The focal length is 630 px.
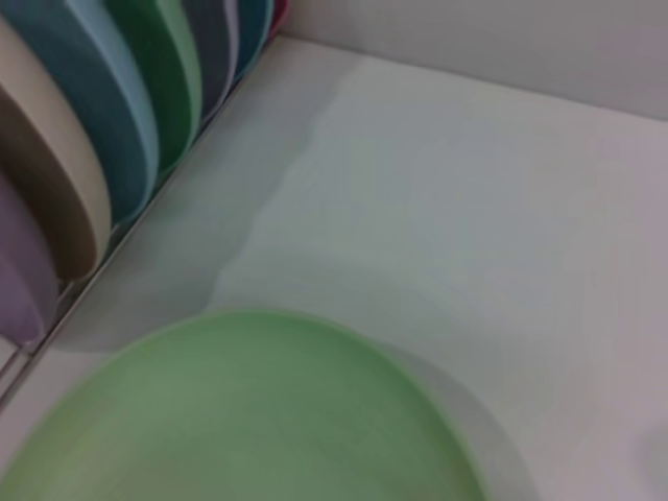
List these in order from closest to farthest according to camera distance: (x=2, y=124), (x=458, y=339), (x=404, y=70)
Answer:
(x=2, y=124)
(x=458, y=339)
(x=404, y=70)

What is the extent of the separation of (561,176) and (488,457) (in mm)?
162

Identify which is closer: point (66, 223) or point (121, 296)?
point (66, 223)

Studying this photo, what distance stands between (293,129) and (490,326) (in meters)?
0.18

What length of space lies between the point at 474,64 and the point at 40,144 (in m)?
0.25

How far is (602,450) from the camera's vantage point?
270mm

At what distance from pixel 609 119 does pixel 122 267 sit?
0.935 ft

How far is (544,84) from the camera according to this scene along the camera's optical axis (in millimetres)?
367

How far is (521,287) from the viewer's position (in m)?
0.32

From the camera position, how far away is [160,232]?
363 millimetres

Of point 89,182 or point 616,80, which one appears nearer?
point 89,182

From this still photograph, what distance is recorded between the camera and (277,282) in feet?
1.09

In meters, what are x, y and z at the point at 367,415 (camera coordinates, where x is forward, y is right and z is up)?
(0.275, 0.012, -0.071)

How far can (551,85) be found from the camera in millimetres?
365

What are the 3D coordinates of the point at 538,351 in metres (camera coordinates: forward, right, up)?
(0.299, 0.093, -0.047)

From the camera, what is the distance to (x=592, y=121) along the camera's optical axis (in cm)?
36.1

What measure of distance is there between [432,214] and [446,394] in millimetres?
104

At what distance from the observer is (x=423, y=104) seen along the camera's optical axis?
0.39 metres

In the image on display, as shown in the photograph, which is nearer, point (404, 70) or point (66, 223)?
point (66, 223)

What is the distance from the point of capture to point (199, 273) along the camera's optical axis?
13.55 inches

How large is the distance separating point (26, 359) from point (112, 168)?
0.358ft

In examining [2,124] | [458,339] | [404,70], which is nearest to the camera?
[2,124]

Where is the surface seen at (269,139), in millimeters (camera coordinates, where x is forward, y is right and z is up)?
(393, -44, 70)
